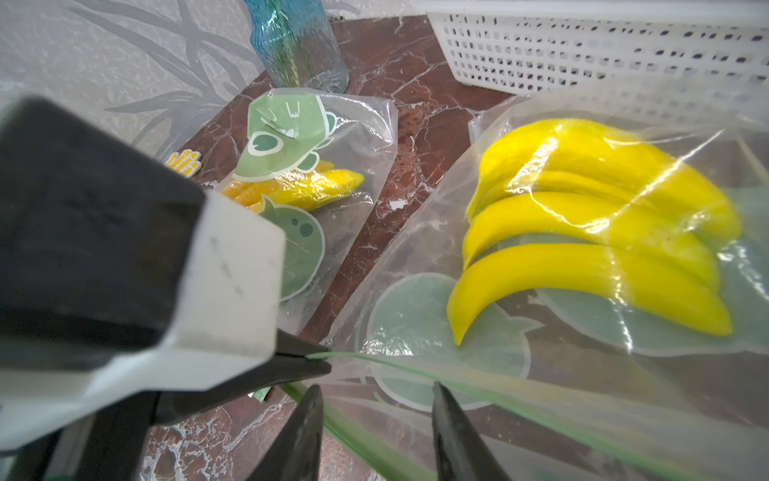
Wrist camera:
<question>Should a rope on the banana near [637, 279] be pulled rightwards to centre it in the frame?
a. yes
b. no</question>
<answer>b. no</answer>
<question>Rotate the picture 90 degrees anticlockwise: which edge, top or bottom, is the banana now closer to?
a. top
b. bottom</question>
<answer>a. top</answer>
